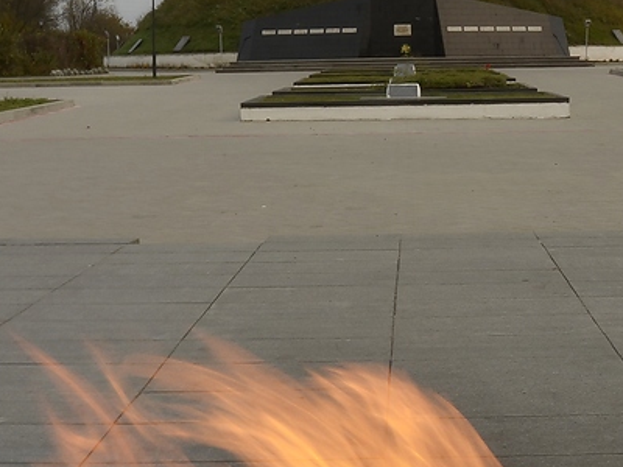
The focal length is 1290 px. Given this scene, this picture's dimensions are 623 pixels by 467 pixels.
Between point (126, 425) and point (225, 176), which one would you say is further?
point (225, 176)

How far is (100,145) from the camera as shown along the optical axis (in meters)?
17.8

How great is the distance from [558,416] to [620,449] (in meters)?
0.43

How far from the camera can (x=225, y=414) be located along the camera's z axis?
190 inches

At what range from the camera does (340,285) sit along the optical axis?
23.7ft

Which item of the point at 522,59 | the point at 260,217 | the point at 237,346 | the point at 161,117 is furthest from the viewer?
the point at 522,59

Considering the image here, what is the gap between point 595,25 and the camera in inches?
2828

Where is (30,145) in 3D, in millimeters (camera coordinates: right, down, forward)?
(-3776, -1198, 17989)

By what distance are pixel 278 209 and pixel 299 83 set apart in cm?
2353

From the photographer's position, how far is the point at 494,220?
9.72 meters

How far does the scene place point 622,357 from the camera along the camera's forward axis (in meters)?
5.44

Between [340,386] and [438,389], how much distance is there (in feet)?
1.25

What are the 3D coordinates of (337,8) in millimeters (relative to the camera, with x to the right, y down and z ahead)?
(1183, -10173, 58424)

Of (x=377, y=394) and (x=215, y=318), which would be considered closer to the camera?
(x=377, y=394)

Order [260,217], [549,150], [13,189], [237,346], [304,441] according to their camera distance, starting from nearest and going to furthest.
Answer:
[304,441] < [237,346] < [260,217] < [13,189] < [549,150]

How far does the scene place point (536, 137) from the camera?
1765 centimetres

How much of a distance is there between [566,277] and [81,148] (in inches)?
433

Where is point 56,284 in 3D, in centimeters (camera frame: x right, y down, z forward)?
(-144, 29, 760)

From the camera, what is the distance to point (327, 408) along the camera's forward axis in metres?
4.80

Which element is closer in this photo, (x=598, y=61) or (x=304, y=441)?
(x=304, y=441)

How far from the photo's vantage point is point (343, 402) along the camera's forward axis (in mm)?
4842

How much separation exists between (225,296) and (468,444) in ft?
9.63

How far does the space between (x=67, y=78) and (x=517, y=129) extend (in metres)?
30.8
